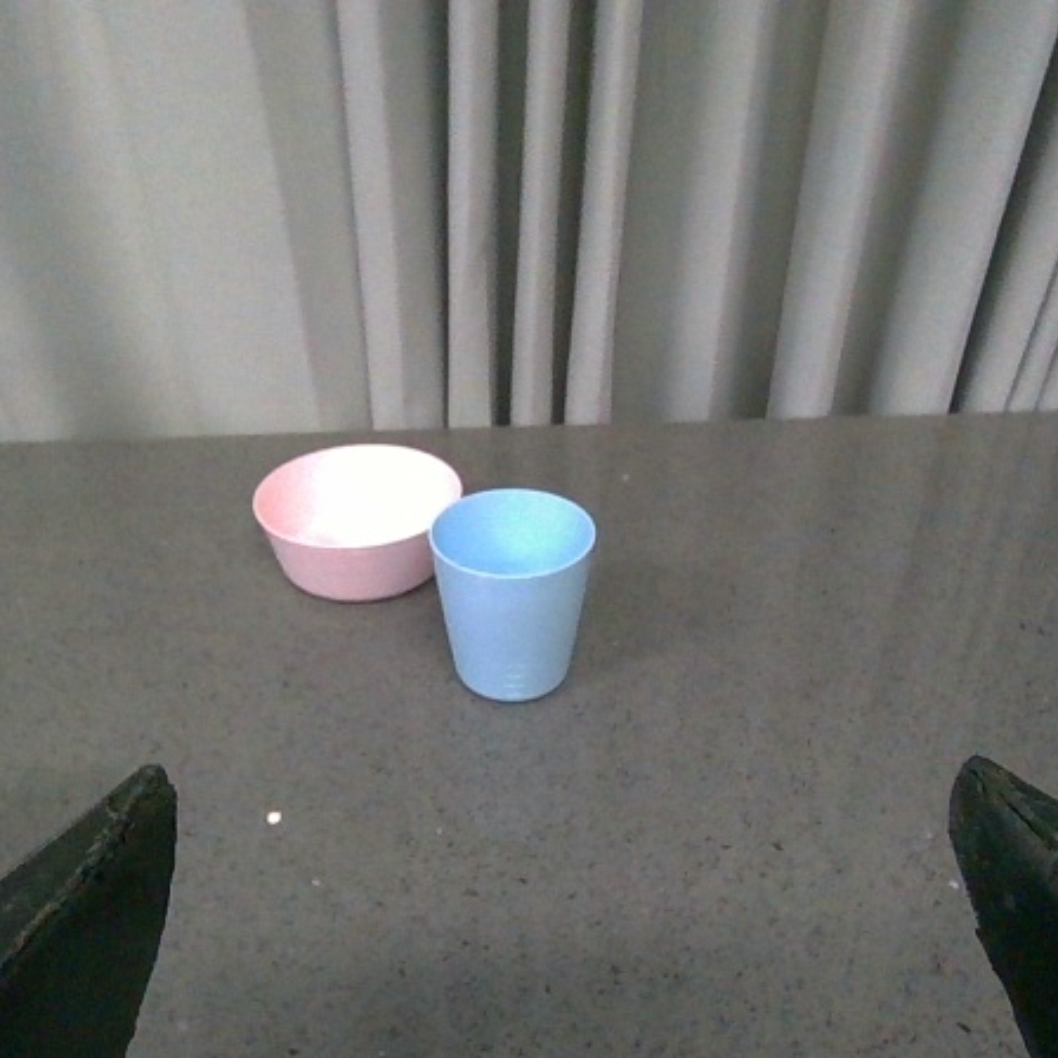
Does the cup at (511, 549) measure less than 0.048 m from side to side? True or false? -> false
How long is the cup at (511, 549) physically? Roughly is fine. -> roughly 0.10 m
